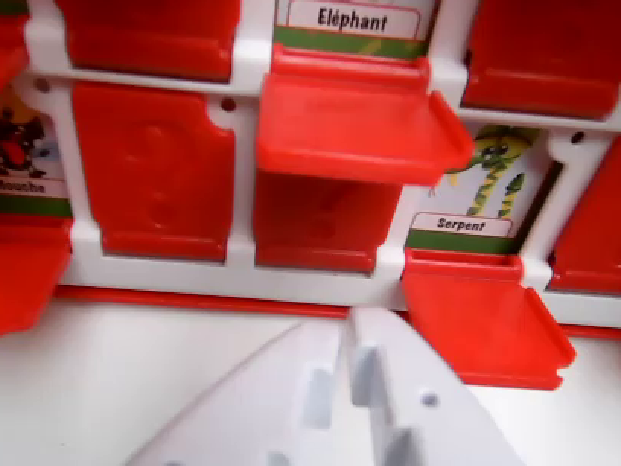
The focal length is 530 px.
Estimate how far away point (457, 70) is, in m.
0.083
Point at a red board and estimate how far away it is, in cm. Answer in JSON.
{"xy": [159, 162], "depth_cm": 9.5}
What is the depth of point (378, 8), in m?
0.083
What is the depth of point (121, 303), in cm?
12.6
